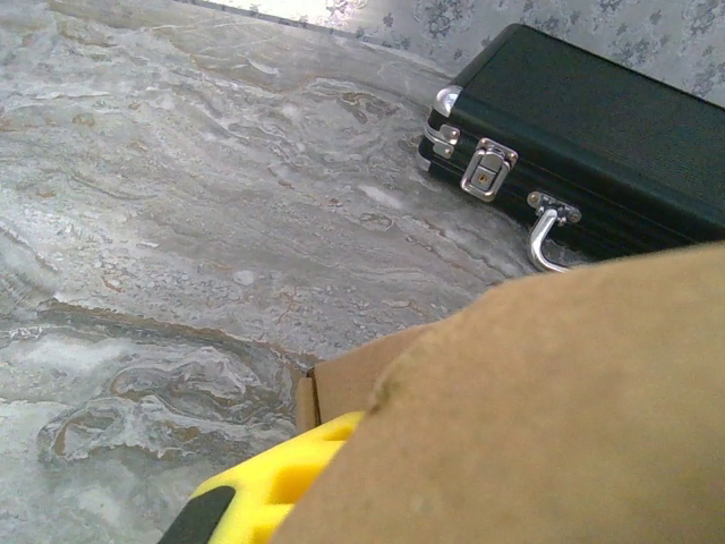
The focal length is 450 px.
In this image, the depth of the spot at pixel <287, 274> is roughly 24 cm.
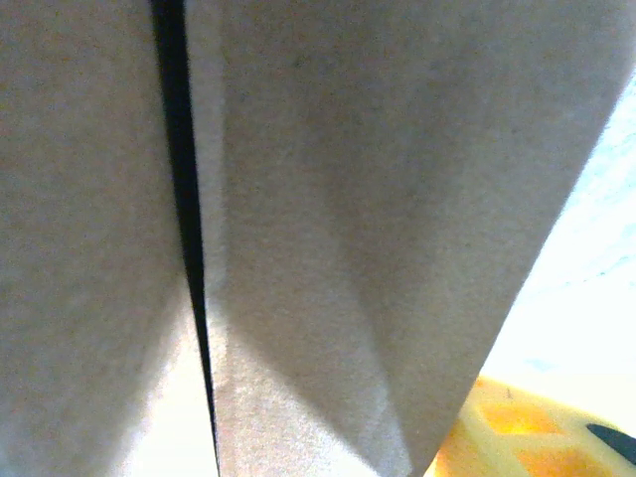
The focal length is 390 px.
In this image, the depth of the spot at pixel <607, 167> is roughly 15 cm.
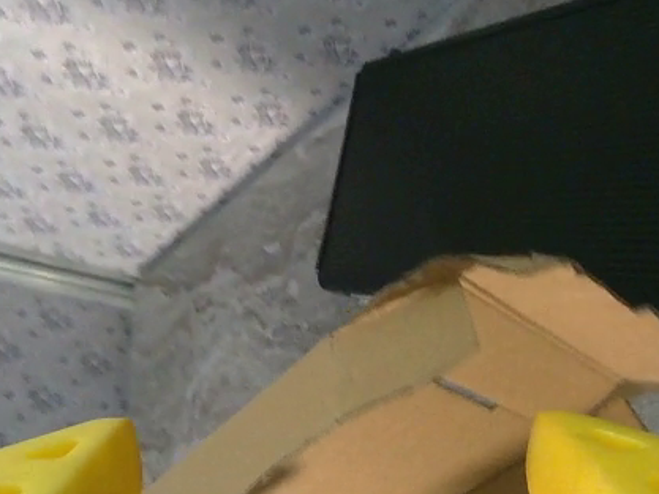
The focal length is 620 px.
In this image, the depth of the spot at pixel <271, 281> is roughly 67 cm.
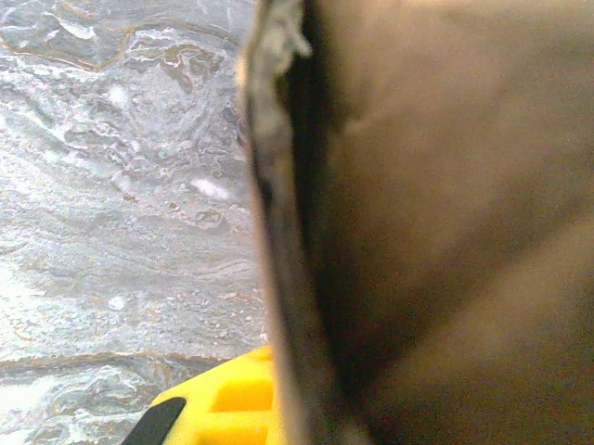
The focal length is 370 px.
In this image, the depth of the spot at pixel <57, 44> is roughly 30 cm.
